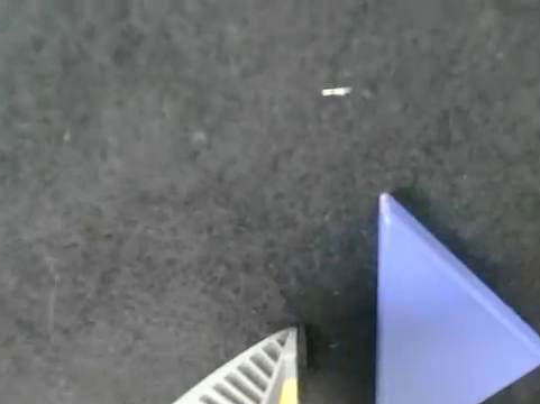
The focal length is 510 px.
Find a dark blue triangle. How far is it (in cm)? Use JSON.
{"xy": [436, 337], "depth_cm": 10.7}
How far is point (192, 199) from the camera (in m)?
0.095
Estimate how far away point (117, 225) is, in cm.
9.8
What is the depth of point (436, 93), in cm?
8.3
